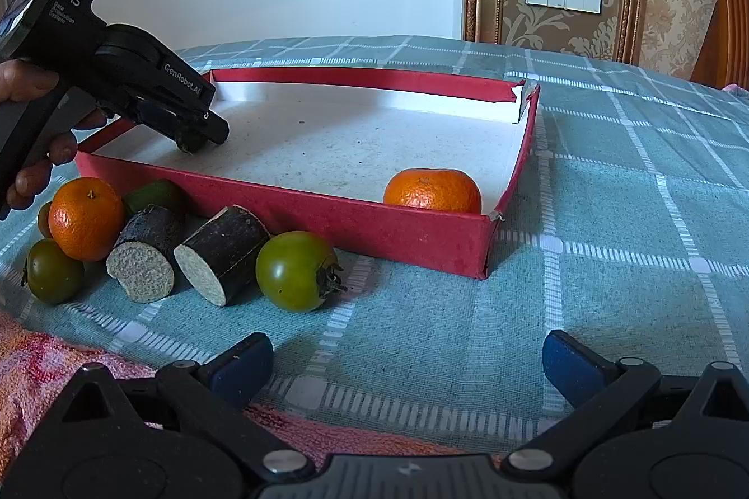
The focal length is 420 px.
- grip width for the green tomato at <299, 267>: 3.4 centimetres.
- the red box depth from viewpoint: 32.8 centimetres.
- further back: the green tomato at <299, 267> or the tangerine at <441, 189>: The tangerine.
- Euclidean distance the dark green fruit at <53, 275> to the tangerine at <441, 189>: 20.0 centimetres.
